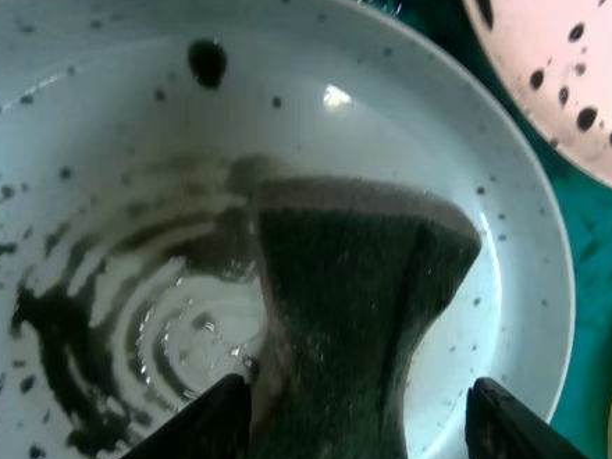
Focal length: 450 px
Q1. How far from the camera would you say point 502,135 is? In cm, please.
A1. about 10.2 centimeters

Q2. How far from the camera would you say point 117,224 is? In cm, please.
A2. about 11.9 centimeters

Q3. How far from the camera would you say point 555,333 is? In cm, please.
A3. about 11.8 centimeters

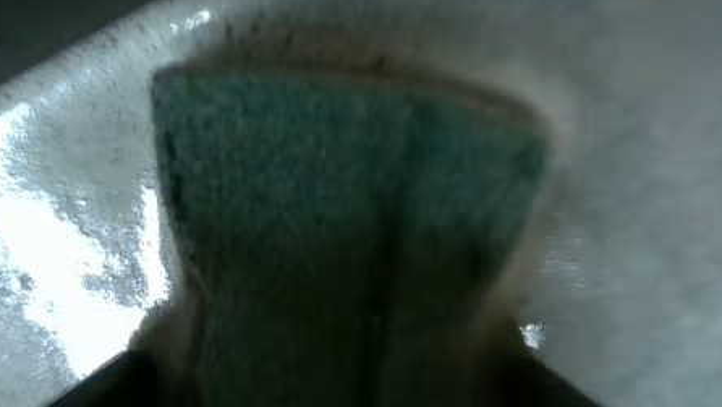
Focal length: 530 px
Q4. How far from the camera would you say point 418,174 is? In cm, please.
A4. about 7.2 centimeters

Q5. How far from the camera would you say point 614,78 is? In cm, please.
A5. about 8.4 centimeters

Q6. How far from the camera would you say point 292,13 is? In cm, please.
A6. about 8.0 centimeters

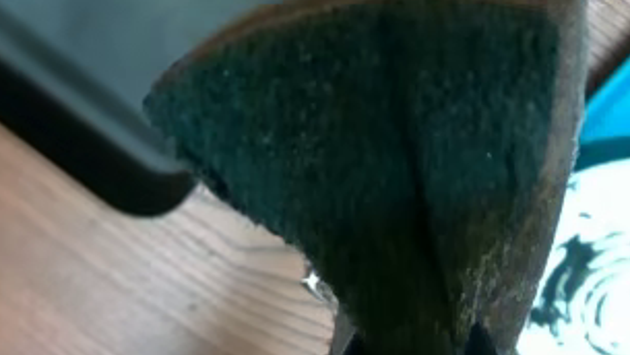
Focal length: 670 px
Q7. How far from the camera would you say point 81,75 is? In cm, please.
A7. about 32.6 centimeters

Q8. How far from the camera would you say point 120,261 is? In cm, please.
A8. about 37.0 centimeters

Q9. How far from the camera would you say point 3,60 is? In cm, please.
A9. about 32.5 centimeters

